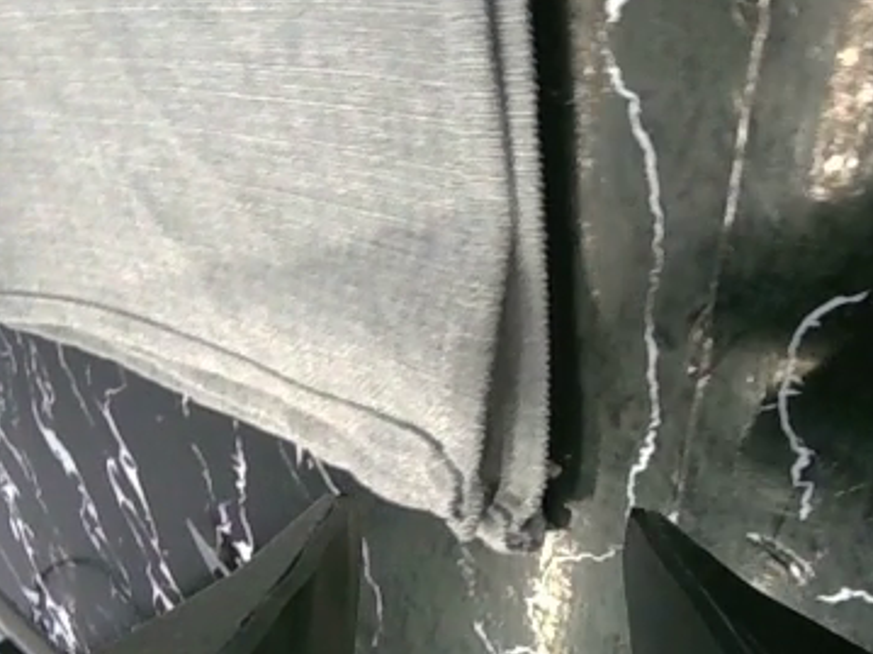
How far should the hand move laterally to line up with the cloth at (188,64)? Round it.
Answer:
Probably 6 cm to the left.
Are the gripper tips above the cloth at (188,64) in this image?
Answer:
No.
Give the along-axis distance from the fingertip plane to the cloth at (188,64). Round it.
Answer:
11 cm or so.
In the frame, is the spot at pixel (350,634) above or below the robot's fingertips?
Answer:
The spot at pixel (350,634) appears below the robot's fingertips in the frame.
